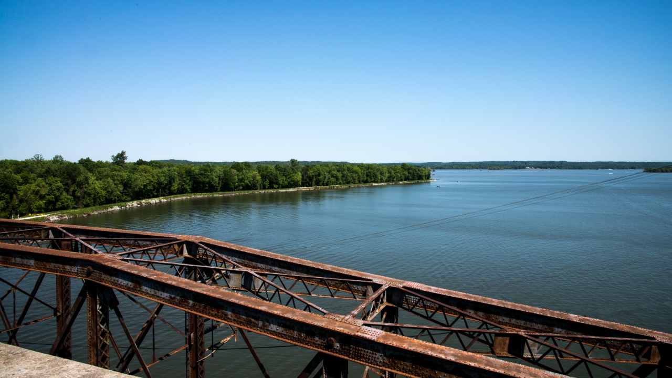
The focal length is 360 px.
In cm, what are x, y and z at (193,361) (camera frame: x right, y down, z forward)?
(-369, 446, 943)

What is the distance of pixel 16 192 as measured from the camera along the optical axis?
196 feet

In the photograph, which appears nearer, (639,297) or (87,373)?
(87,373)

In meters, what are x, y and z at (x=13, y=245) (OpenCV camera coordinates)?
(-8.26, 1.46, 9.35)

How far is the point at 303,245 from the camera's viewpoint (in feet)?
129

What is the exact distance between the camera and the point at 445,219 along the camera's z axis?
192 feet

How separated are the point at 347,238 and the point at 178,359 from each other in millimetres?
27535

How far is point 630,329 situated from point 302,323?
246 inches

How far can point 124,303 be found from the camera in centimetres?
2250

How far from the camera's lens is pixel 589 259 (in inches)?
1345

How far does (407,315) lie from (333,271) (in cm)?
1393

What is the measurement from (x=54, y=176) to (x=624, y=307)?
8560 centimetres

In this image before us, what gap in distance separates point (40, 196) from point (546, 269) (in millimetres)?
75476

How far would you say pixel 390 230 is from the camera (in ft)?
160

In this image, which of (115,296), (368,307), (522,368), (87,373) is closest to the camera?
(522,368)

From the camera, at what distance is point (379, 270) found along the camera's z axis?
29.9 m

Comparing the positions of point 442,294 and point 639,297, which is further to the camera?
point 639,297

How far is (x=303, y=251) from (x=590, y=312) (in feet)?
77.2

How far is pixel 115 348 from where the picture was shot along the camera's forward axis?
29.9 feet

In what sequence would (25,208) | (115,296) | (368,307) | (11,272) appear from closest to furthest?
(115,296), (368,307), (11,272), (25,208)

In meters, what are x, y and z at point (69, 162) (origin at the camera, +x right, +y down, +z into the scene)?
(-52.97, -5.27, 72.50)

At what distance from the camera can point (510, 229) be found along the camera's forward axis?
49531 millimetres

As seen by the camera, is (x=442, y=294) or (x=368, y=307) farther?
(x=368, y=307)
